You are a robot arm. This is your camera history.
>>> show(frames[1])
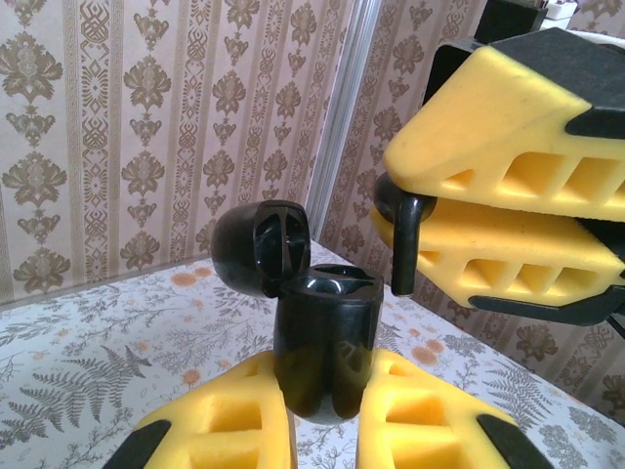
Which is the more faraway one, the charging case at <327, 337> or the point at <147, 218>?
the point at <147, 218>
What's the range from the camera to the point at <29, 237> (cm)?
50.8 cm
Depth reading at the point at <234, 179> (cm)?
73.3 cm
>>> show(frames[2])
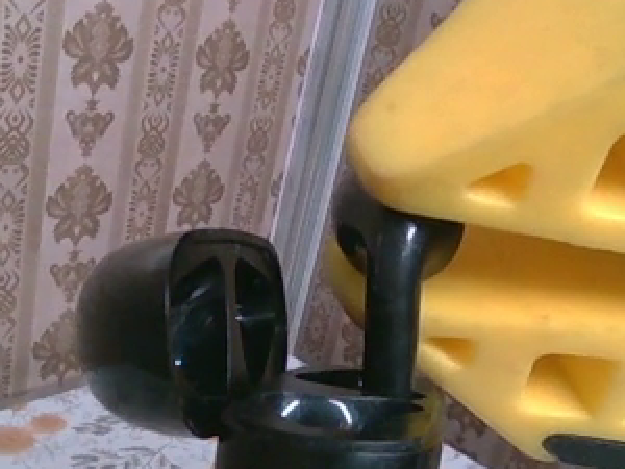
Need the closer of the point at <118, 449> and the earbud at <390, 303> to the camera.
the earbud at <390, 303>
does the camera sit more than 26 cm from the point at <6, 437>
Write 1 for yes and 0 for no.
1
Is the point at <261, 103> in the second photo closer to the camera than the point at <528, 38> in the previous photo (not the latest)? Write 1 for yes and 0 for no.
0
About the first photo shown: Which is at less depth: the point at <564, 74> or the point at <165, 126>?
the point at <564, 74>
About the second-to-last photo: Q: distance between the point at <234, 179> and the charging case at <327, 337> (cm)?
69.7 cm
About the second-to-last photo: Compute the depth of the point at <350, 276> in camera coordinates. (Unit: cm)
8.5 cm
